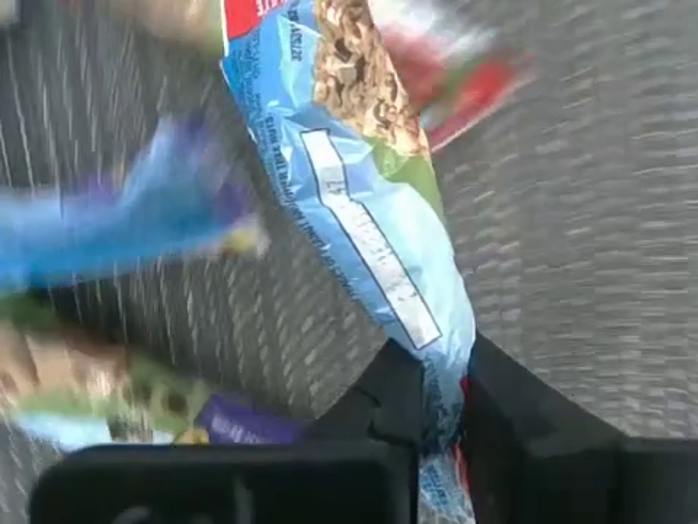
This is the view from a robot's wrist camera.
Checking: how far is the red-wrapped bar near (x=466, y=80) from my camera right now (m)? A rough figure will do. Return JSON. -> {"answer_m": 0.14}
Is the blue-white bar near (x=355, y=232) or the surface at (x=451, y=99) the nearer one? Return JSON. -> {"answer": "blue-white bar near (x=355, y=232)"}
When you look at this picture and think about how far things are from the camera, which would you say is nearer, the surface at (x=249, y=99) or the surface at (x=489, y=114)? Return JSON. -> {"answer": "surface at (x=249, y=99)"}
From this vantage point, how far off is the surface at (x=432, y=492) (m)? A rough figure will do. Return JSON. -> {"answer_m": 0.09}
